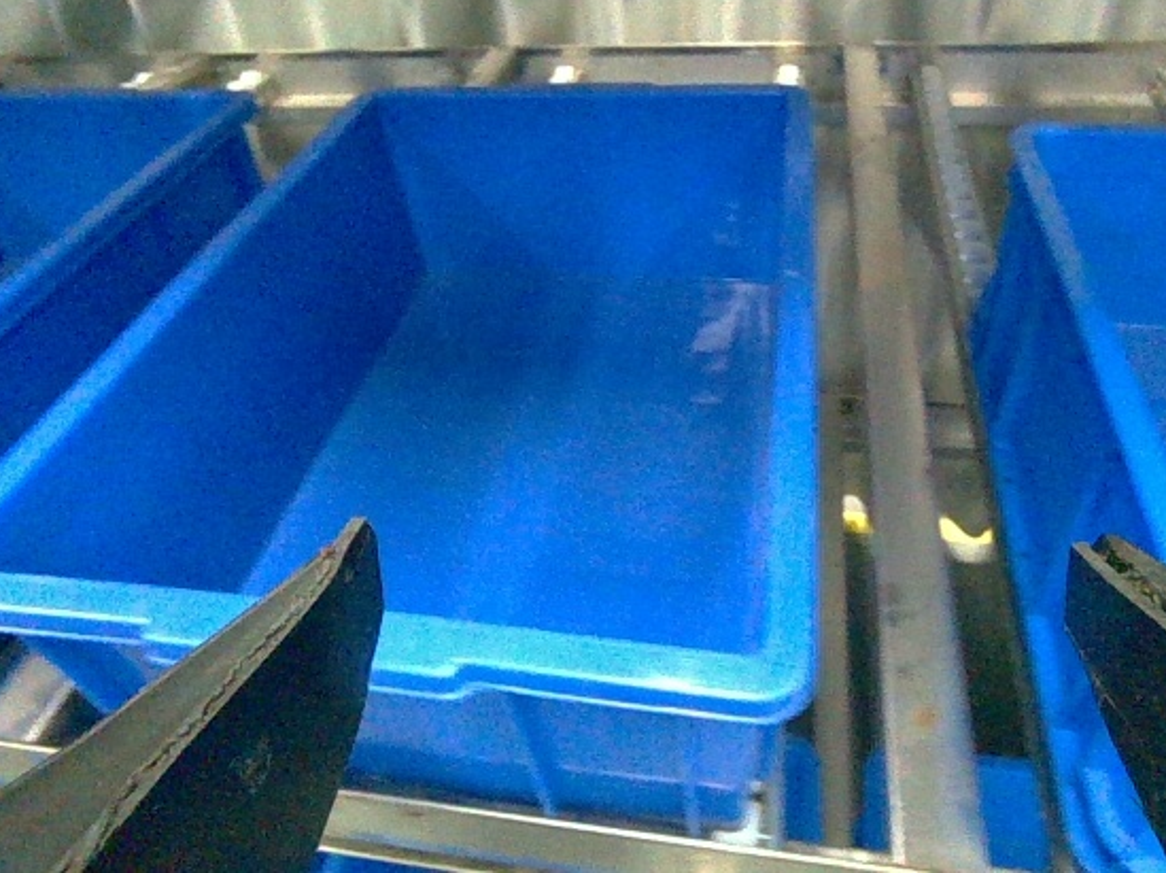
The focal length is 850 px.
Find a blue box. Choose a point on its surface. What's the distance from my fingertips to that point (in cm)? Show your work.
Where the fingertips would meet: at (717, 564), depth ~ 10.0 cm
Blue box: at (506, 326), depth ~ 72.1 cm
Forward = object depth - fingertip depth = 72.1 - 10.0 = 62.1 cm
Right of the fingertips ~ -13.1 cm
Down from the fingertips ~ -6.3 cm
Straight-line distance = sqrt(forward**2 + right**2 + down**2) = sqrt(62.1**2 + (-13.1)**2 + (-6.3)**2) = 63.8 cm
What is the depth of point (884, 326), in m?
0.626
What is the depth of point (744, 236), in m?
0.737
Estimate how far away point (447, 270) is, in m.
0.785
